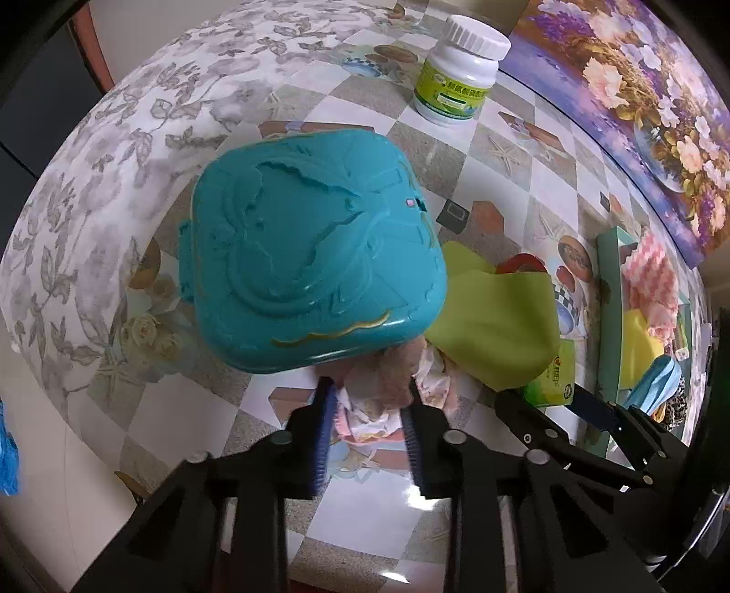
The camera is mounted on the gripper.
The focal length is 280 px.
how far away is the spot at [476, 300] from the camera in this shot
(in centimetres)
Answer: ~14.5cm
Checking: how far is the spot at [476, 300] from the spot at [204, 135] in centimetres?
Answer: ~24.3cm
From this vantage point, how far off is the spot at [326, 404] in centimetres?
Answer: ~10.0cm
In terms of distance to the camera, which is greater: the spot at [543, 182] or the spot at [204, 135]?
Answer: The spot at [543, 182]
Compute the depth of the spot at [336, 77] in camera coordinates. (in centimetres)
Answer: ~19.9cm
